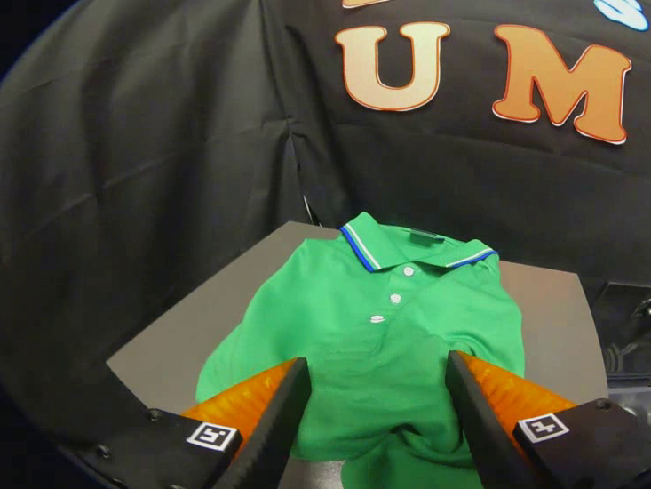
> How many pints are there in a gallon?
8 pints
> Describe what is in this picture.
A green polo shirt with blue and white trim on its collar lies on a grey table between two gripper fingers with orange pads, with a black cloth and cut-out letters behind it.
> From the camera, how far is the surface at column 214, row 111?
0.771 metres.
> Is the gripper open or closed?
It's open.
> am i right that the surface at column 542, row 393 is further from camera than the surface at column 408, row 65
No.
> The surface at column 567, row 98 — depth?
0.446 metres.
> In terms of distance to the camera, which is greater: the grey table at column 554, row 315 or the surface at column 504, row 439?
The grey table at column 554, row 315.
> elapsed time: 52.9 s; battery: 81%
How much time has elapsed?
The elapsed time is 52.9 s.
